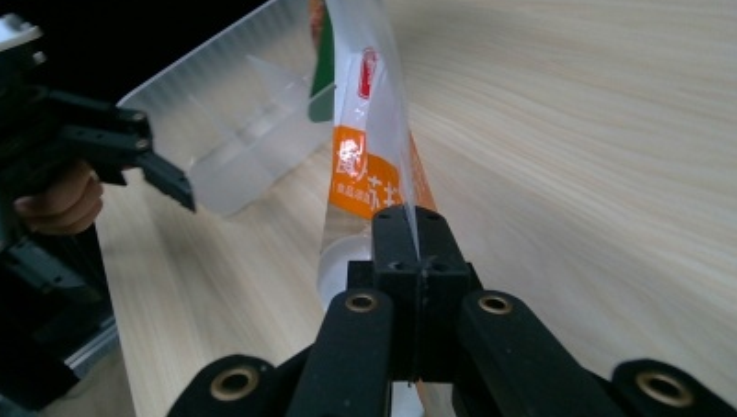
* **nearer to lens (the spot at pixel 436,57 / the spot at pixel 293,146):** spot at pixel 293,146
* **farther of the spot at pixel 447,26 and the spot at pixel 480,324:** spot at pixel 447,26
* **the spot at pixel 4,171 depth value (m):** 0.214
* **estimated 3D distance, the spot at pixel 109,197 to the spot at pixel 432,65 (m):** 0.394
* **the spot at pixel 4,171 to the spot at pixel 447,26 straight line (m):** 0.415
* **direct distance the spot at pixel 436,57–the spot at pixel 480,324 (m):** 0.397
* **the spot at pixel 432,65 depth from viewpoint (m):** 0.409
